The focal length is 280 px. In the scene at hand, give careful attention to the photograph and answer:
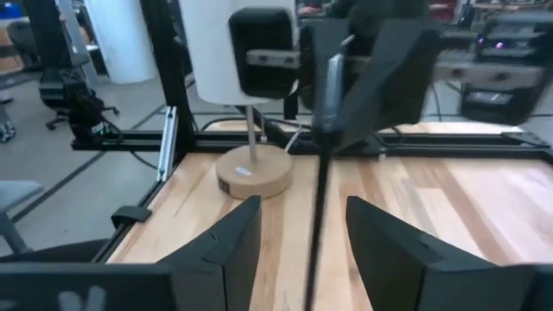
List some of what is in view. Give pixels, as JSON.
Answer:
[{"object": "stick", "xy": [320, 190]}]

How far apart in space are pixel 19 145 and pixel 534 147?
142.47 inches

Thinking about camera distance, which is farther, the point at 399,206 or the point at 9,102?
the point at 9,102

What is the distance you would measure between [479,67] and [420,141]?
1.611 feet

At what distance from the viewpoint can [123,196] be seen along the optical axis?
1.903 meters

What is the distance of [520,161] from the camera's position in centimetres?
54.2

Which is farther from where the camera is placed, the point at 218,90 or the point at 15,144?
the point at 15,144

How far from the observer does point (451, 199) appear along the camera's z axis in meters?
0.455

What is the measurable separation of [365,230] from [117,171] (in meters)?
2.462

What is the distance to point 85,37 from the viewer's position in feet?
12.457

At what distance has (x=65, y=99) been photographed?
562 mm

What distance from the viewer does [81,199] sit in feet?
6.188

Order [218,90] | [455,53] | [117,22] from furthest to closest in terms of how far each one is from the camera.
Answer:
[117,22]
[218,90]
[455,53]

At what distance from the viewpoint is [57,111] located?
59.8 cm

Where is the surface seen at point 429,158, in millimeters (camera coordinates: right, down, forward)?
(306, 3, 565)

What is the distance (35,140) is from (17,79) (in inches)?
60.43

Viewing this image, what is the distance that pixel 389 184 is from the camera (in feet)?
1.627

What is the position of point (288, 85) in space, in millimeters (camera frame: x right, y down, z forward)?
(8, -52, 203)
